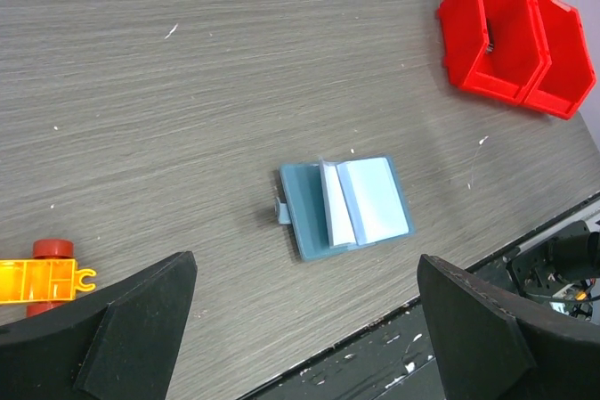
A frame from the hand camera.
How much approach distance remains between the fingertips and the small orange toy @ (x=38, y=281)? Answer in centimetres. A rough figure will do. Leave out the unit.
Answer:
7
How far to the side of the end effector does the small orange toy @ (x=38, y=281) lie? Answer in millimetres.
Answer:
left 203
